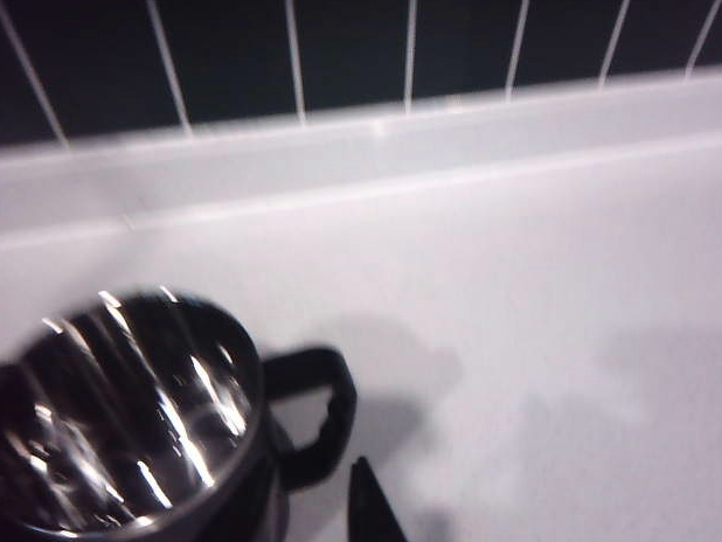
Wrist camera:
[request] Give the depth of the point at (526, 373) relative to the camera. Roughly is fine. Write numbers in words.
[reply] Thirty centimetres
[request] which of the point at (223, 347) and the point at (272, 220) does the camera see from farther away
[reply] The point at (272, 220)
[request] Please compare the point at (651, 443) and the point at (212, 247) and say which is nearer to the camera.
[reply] The point at (651, 443)
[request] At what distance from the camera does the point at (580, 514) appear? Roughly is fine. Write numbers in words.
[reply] Twenty-five centimetres
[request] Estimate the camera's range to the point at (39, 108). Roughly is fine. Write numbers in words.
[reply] Thirty-two centimetres
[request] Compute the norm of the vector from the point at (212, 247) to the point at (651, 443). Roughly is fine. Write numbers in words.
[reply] Twenty-nine centimetres
